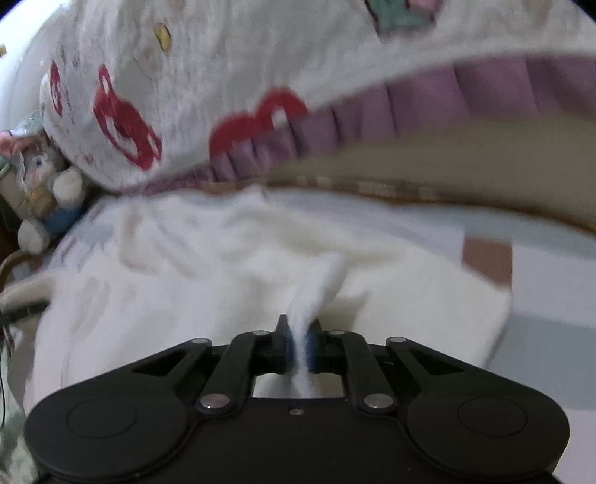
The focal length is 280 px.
lens-to-point at (139,163) distance: 0.519 meters
the point at (348,23) range from camera: 0.158 meters
the point at (197,362) distance from lens: 0.076 meters
the point at (273,239) vs the point at (302,153) farther: the point at (302,153)
the point at (273,239) distance from the point at (348,23): 0.195 meters
the point at (339,200) observed depth: 0.290 meters
measured distance the point at (339,200) to the point at (197,362): 0.245 meters
Euclidean the point at (302,153)–the point at (139,163): 0.431 meters
